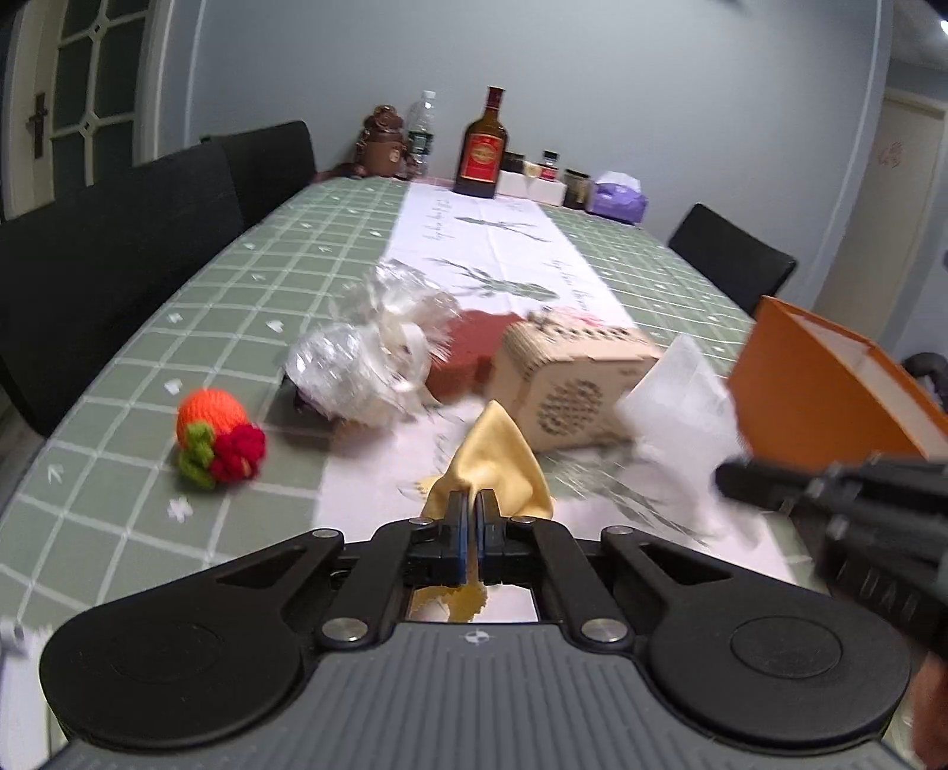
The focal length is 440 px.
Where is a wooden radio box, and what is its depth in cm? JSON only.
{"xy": [568, 378], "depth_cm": 24.1}
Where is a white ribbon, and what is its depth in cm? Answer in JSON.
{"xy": [416, 352], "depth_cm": 23.6}
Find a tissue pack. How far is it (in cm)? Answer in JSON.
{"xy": [620, 198], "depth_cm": 98.3}
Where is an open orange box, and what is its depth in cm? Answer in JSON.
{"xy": [829, 390], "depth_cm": 24.5}
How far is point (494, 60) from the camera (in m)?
0.830
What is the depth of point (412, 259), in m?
0.506
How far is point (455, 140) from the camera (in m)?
0.949
